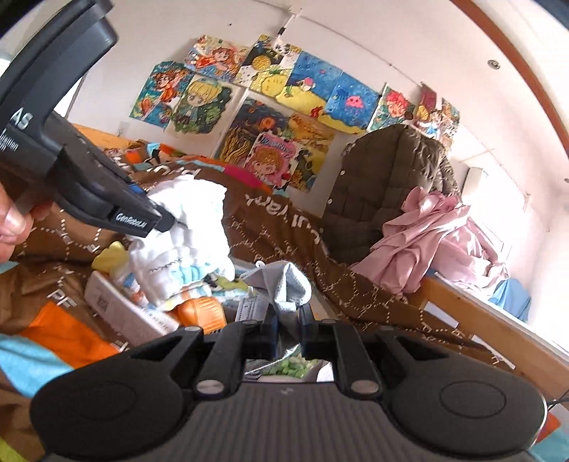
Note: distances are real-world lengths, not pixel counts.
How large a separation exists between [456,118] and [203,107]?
1.63m

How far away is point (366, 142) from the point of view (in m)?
1.05

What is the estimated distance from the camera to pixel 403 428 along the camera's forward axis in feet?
0.13

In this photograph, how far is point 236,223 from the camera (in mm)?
786

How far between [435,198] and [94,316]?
907 mm

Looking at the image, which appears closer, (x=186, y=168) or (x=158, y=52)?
(x=186, y=168)

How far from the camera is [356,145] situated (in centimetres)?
108.3

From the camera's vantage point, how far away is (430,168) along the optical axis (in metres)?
0.87

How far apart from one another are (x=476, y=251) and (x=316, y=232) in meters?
0.54

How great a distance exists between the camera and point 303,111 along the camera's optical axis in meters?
1.26

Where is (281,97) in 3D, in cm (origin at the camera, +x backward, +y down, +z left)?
(-122.6, -77.8, 3.7)

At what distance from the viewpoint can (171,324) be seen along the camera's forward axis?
291 millimetres

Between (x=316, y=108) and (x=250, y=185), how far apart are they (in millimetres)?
668

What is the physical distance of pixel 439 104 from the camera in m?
1.34

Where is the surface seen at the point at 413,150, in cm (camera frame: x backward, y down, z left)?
(-89.8, -37.5, -49.0)

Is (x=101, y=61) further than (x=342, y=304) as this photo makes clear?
Yes

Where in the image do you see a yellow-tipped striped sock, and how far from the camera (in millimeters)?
[112,256], 285 millimeters

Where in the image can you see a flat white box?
(125, 309)

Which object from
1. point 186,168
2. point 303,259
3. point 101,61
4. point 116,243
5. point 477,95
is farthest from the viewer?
point 477,95

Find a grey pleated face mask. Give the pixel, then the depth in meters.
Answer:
(281, 284), 0.129 meters
